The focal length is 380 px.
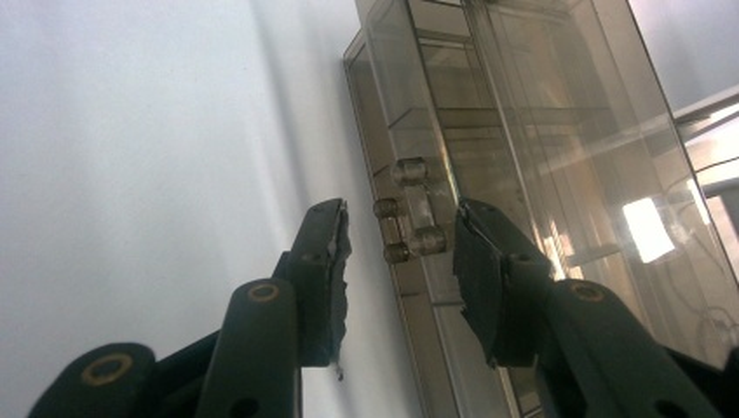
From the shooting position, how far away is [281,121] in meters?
0.216

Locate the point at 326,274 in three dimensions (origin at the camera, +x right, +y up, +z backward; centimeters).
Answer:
(-0.8, -1.3, -7.5)

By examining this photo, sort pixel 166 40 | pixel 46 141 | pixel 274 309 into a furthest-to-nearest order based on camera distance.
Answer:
pixel 166 40, pixel 46 141, pixel 274 309

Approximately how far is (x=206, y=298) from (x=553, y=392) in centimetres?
15.6

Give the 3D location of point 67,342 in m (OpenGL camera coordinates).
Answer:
(-0.122, -0.054, -0.152)

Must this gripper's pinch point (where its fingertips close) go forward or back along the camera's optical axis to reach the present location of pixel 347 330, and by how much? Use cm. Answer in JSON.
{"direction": "forward", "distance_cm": 9.0}

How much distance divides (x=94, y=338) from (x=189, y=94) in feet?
0.403

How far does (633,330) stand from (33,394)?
19.7cm

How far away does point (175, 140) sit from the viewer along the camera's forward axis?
18.9cm

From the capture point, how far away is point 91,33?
0.607ft

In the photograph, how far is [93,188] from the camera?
6.66 inches

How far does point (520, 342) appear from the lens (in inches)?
3.01

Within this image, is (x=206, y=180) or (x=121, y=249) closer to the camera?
(x=121, y=249)

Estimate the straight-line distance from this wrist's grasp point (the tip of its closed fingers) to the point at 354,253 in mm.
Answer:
106

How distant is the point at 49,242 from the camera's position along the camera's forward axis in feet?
0.518

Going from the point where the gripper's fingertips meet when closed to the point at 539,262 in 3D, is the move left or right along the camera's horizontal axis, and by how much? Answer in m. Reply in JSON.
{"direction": "right", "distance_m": 0.024}

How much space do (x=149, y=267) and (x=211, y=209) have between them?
0.038 metres

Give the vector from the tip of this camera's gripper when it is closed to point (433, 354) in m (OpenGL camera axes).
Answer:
(0.024, -0.069, -0.082)

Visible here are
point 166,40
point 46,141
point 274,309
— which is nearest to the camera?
point 274,309

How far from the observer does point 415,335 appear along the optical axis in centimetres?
20.5

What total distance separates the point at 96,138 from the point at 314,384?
15.7 cm

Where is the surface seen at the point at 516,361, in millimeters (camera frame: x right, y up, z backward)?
(31, -32, -78)

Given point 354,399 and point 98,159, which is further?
point 354,399

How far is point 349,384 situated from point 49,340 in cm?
13.2

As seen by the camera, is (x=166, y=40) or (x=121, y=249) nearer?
(x=121, y=249)

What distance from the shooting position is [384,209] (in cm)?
20.9

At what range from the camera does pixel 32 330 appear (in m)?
0.149
